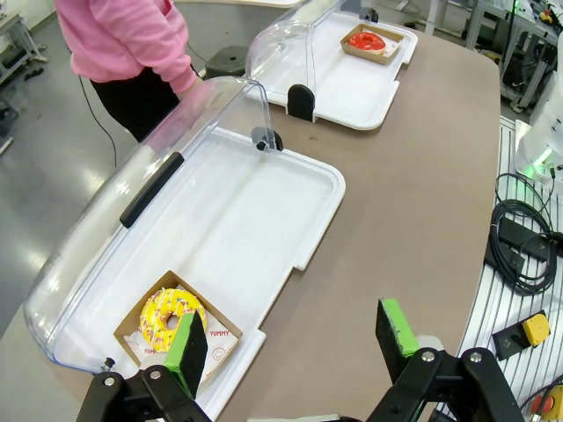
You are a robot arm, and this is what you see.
> Tell me the distance between the person located at column 124, row 45 and the red glazed donut located at column 365, row 41. Use cm.
56.1
> I want to know how far the point at column 477, row 316 is from the point at column 268, row 198. Use cm.
46.6
> what depth is the red glazed donut located at column 365, row 41 at
Use cm.
68.8
> Which is the far one, the point at column 477, row 316 or the point at column 405, row 381?
point at column 477, row 316
> I want to know how far the point at column 304, row 367 is from the camera. Use cm.
38.3
